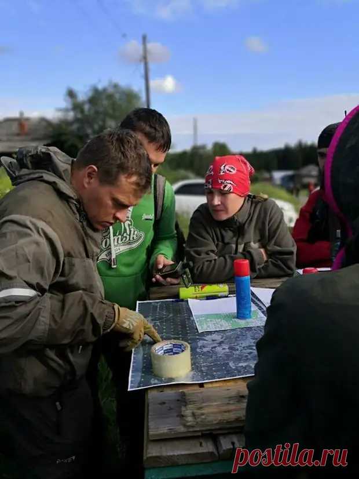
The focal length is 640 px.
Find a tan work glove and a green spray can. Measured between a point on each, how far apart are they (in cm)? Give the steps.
Tan work glove: at (132, 327), depth ≈ 208.0 cm
Green spray can: at (204, 291), depth ≈ 255.6 cm
Gap in the image plane ≈ 26.3 cm
Depth gap = 255.6 − 208.0 = 47.6 cm
Total distance = √(gap in the image plane² + depth gap²) = √(26.3² + 47.6²) = 54.4 cm
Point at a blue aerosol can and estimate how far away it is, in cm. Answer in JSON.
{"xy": [242, 289], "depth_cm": 228.5}
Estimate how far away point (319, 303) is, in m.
1.456
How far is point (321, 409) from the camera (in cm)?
145.8
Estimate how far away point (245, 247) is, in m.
2.804
